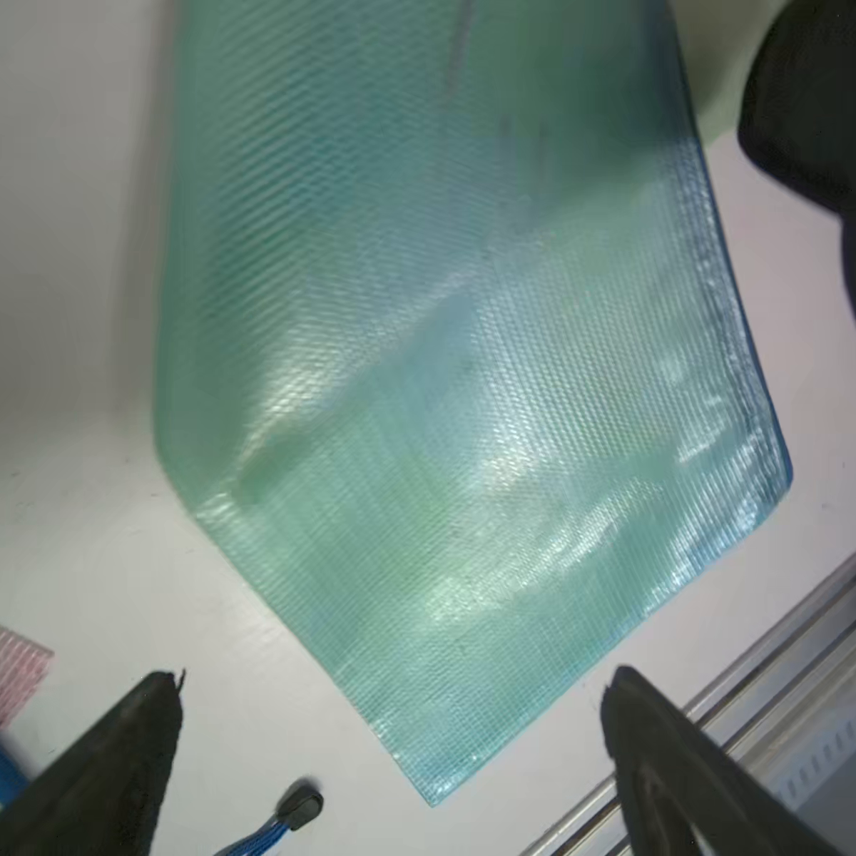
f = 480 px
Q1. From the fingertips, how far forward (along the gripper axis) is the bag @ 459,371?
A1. About 11.2 cm along the axis.

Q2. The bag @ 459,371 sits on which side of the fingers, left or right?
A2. Right, judging by the image.

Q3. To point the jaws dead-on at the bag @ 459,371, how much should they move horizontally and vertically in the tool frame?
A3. Move the gripper 2.5 cm to the right and 2.0 cm up.

